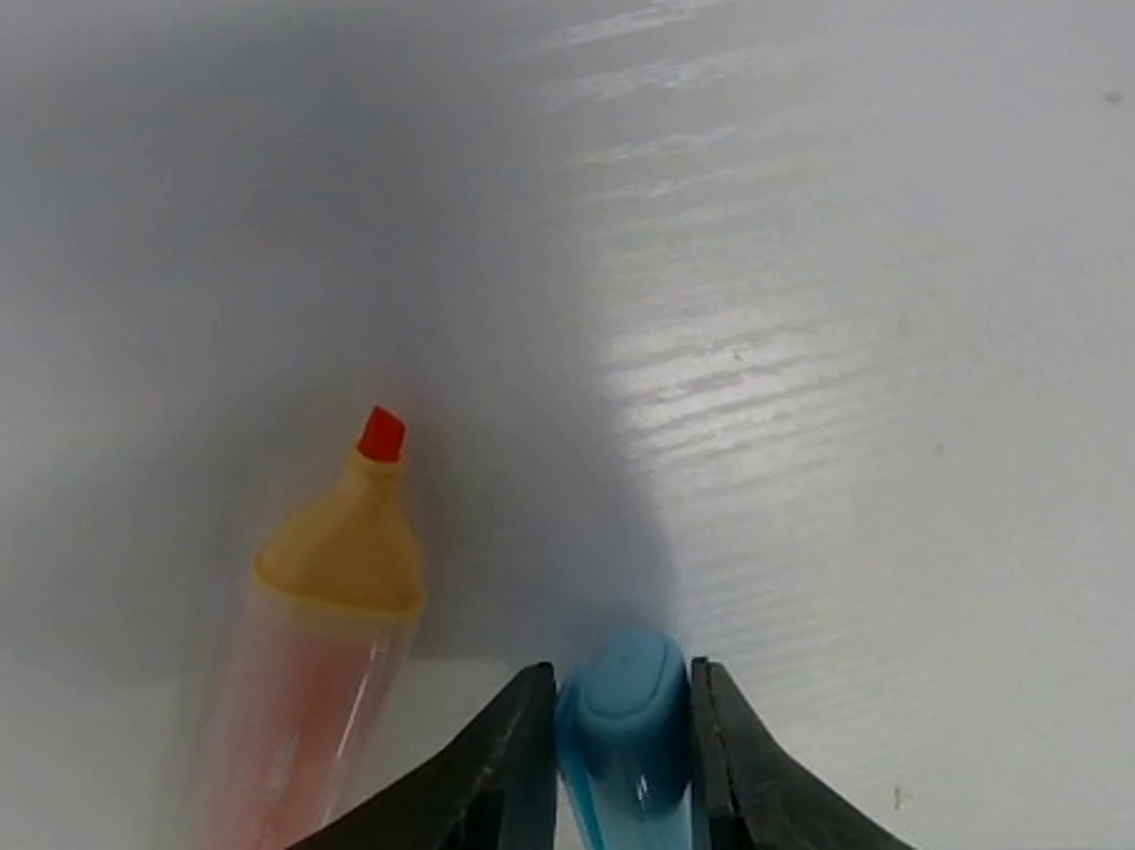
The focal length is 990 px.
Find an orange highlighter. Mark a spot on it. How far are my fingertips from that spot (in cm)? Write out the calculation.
Where the fingertips would meet: at (623, 684), depth ≈ 14.9 cm
Orange highlighter: at (334, 610), depth ≈ 13.4 cm
Ahead = object depth - fingertip depth = 13.4 - 14.9 = -1.5 cm
Right of the fingertips ≈ -3.9 cm
Down from the fingertips ≈ -1.2 cm
Distance = √(ahead² + right² + down²) = √((-1.5)² + (-3.9)² + (-1.2)²) = 4.3 cm
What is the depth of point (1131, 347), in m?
0.155
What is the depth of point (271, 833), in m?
0.158
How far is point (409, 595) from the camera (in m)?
0.139
